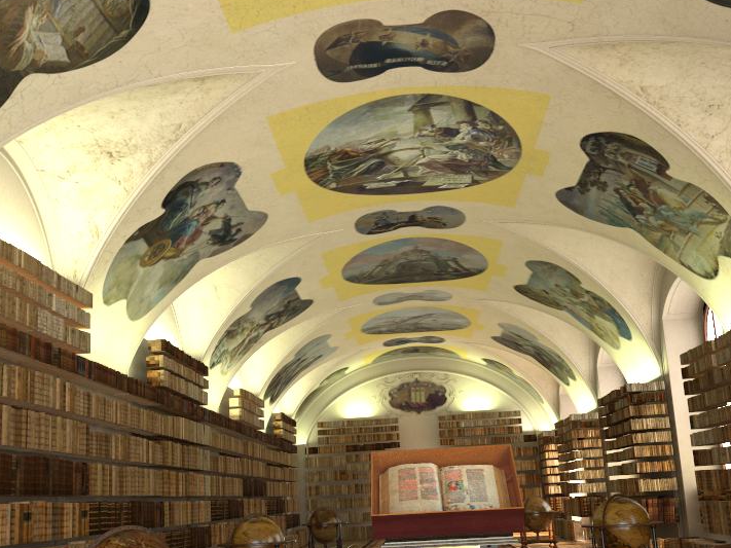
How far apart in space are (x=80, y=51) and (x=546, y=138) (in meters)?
7.83

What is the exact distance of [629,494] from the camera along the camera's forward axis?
26.3 metres

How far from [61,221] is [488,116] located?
683 centimetres

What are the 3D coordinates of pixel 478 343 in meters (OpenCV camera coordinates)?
(4.28, 2.65, 34.51)

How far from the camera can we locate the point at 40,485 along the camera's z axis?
37.1 feet

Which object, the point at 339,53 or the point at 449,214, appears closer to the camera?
the point at 339,53

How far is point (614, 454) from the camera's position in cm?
2265

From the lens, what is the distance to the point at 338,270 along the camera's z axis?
23131 mm

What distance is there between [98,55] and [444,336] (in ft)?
83.1

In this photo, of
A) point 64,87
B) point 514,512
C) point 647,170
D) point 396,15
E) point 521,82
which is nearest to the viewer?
point 514,512

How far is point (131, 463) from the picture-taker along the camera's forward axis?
15831 millimetres

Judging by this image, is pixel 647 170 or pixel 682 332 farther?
pixel 682 332

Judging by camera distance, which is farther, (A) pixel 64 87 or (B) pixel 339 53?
(B) pixel 339 53

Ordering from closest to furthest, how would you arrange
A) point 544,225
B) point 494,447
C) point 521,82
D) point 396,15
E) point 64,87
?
1. point 494,447
2. point 64,87
3. point 396,15
4. point 521,82
5. point 544,225

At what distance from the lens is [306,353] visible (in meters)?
30.7

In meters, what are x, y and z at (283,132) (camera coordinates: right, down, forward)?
(-1.29, -2.22, 14.31)

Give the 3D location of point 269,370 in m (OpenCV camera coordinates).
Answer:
(-3.06, 3.10, 29.05)

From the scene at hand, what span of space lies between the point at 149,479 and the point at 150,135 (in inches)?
254

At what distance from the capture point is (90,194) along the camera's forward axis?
1354 cm

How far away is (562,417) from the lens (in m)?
36.1

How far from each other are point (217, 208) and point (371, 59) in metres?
4.59

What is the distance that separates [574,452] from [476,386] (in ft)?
35.2

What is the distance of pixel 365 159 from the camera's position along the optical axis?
53.4ft
